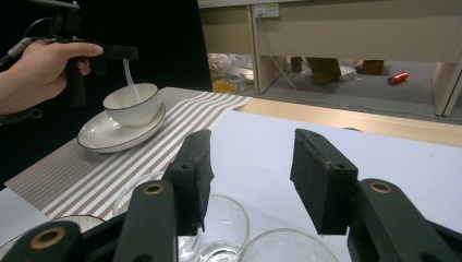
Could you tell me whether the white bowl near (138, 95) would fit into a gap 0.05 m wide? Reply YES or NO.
NO

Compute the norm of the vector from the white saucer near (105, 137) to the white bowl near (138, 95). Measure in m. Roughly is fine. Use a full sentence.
The 3D distance between the white saucer near (105, 137) and the white bowl near (138, 95) comes to 0.11 m.

